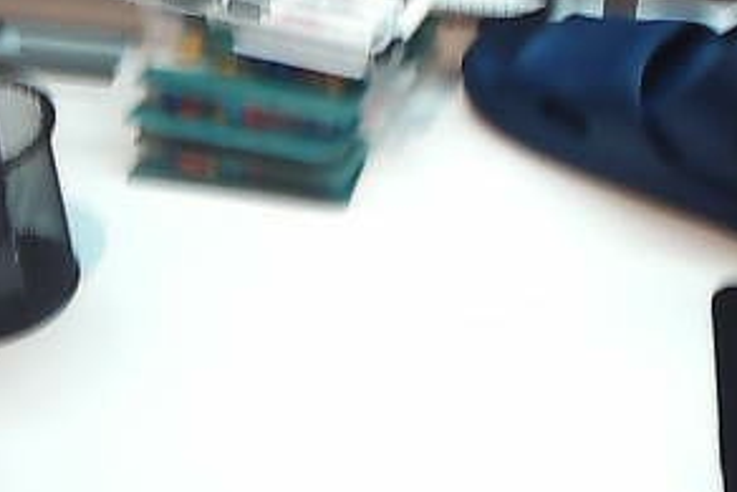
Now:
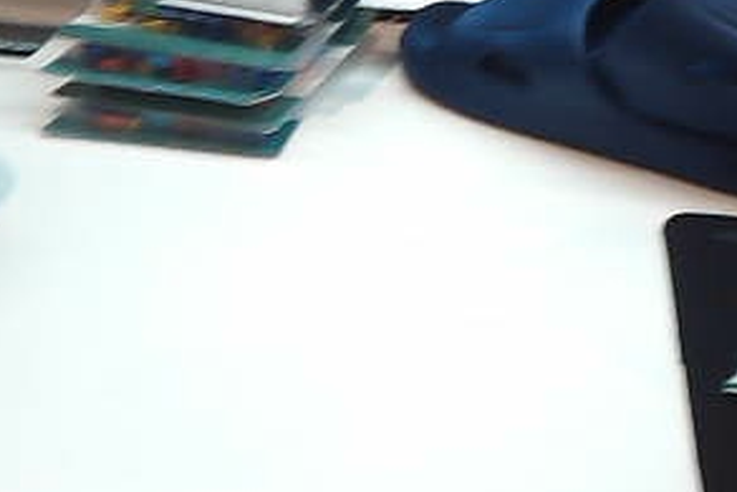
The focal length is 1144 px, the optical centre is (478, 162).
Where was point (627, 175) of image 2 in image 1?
[682, 228]
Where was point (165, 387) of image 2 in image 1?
[247, 488]
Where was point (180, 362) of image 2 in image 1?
[260, 459]
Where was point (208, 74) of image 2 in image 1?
[279, 126]
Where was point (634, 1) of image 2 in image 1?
[695, 45]
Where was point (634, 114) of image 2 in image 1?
[689, 172]
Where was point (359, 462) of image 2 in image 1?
out of view
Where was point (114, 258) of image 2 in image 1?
[198, 334]
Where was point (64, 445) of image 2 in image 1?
out of view
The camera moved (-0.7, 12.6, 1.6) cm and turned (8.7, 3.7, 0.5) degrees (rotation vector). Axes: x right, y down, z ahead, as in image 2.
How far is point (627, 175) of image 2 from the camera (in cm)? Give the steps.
Same point in image 1: (682, 228)
Lens distortion: small
With the camera's turn undone = (682, 228) rotated by (-8.7, -3.7, -0.5) degrees = (611, 402)
Parallax in y = 402 - 175 = 227 px
Pixels from centre = 402 - 162 = 240 px
Depth = (focal length * move down - pixels from centre * move ahead) / parallax = (1144 * 12.6 - 240 * 1.6) / 227 = (14414.4 - 384) / 227 = 14030.4 / 227 = 61.8 cm
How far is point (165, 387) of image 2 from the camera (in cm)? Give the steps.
Same point in image 1: (247, 488)
Lens distortion: small
With the camera's turn undone = (247, 488) rotated by (-8.7, -3.7, -0.5) degrees = (157, 696)
Parallax in y = 696 - 387 = 309 px
Pixels from centre = 696 - 162 = 534 px
Depth = (focal length * move down - pixels from centre * move ahead) / parallax = (1144 * 12.6 - 534 * 1.6) / 309 = (14414.4 - 854.4) / 309 = 13560 / 309 = 43.9 cm
